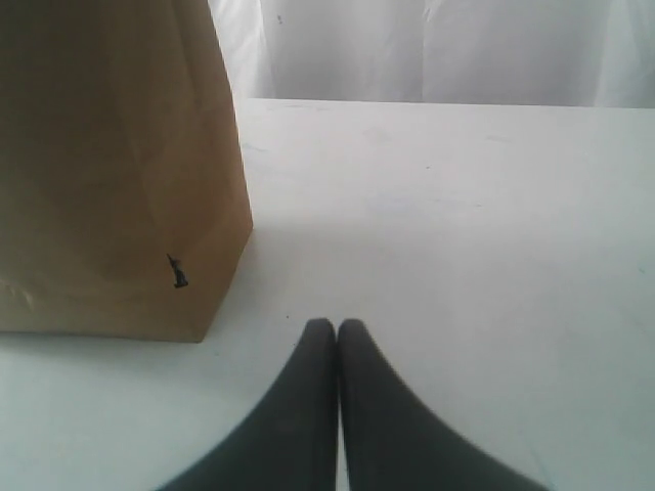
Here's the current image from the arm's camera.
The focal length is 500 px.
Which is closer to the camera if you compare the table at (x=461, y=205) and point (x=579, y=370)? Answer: Point (x=579, y=370)
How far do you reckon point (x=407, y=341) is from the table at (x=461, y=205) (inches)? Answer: 7.7 inches
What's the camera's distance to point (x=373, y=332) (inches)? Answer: 13.7 inches
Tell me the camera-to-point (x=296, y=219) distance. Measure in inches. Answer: 18.7 inches
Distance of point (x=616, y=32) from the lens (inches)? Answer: 26.7 inches
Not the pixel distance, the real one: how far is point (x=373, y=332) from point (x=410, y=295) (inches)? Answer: 2.0 inches
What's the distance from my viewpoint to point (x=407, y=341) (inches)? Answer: 13.5 inches
